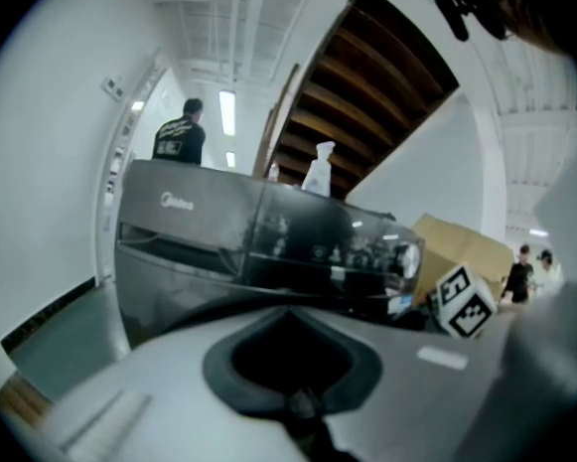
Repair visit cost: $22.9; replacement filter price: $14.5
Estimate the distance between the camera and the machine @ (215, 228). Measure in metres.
0.164 meters.
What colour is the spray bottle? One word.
White
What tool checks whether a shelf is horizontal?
A spirit level
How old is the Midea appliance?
The photo can't show how old it is.
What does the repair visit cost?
$22.9
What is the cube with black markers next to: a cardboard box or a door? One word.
Box
